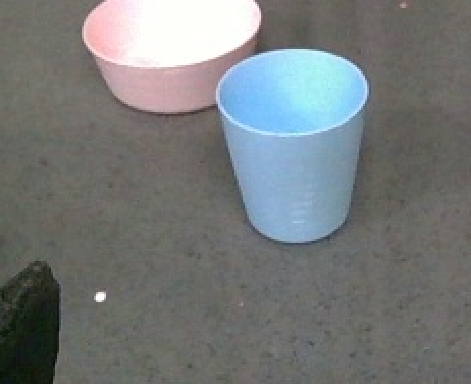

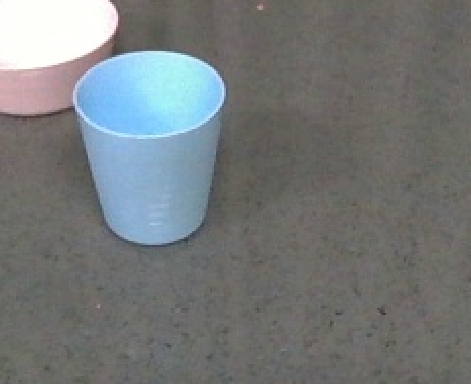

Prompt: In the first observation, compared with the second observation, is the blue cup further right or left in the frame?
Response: right

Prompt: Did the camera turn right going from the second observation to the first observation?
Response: no

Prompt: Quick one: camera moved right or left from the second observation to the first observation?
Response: left

